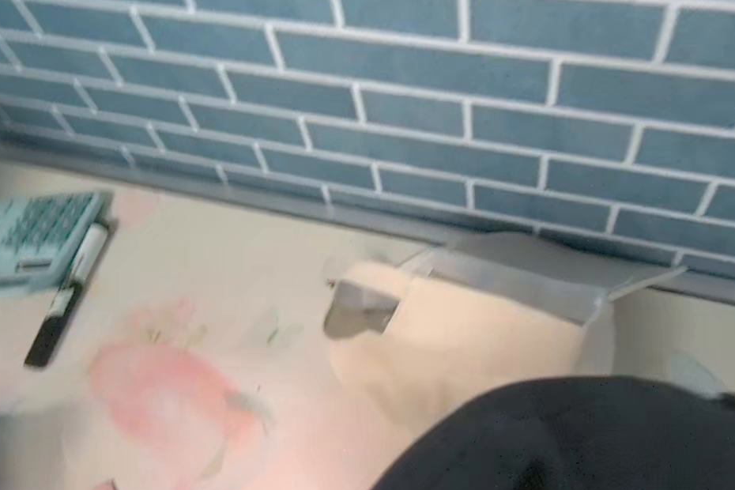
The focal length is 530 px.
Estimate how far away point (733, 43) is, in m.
0.320
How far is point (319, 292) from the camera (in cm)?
48.8
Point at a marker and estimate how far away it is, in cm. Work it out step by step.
Pixel: (67, 296)
Endpoints: (33, 367), (103, 224)
Apparent span = √((103 − 33)² + (367 − 224)²) = 159 px
True span ≈ 14.1 cm
Depth = focal length × true span / apparent span = 530 × 14.1 / 159 = 47.0 cm
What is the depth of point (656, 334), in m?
0.439
